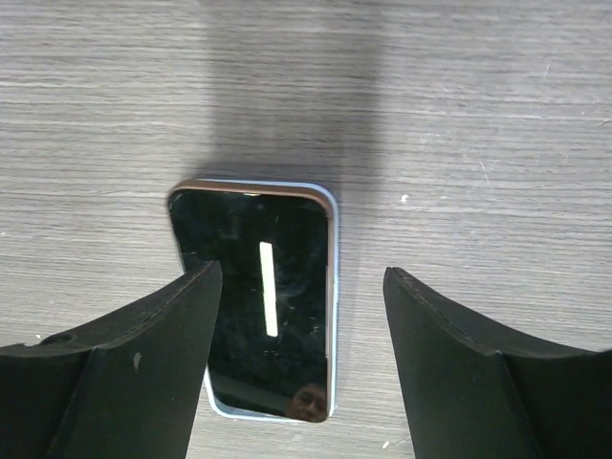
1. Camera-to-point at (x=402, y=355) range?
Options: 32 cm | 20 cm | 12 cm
12 cm
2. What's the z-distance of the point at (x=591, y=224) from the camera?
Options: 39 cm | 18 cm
18 cm
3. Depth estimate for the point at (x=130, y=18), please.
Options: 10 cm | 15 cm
15 cm
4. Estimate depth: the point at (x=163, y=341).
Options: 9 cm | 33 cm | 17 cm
9 cm
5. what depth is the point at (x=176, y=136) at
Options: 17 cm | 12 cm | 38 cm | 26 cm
17 cm
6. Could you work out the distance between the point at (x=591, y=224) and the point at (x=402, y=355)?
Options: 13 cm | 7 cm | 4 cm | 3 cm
13 cm
